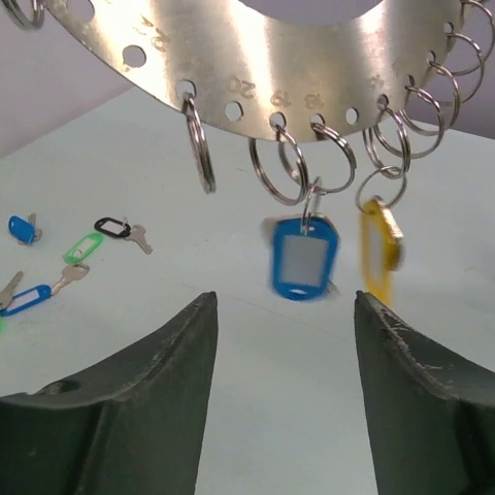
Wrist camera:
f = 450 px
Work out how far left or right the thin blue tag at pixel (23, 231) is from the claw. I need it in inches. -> 12 inches left
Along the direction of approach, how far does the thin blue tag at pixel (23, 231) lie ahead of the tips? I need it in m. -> 0.24 meters
